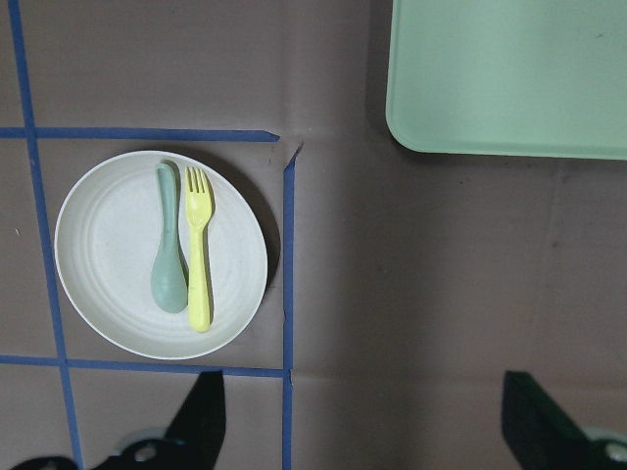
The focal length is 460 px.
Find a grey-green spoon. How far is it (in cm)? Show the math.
Position in the image: (168, 286)
Edge pixels: (156, 166), (171, 312)
Size in pixels = √((171 - 156)² + (312 - 166)²) = 147 px
True size ≈ 14.7 cm
Distance = focal length × true size / size in pixels = 460 × 14.7 / 147 = 46.0 cm
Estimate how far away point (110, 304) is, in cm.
46.5
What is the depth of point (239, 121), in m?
0.41
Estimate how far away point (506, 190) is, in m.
0.41
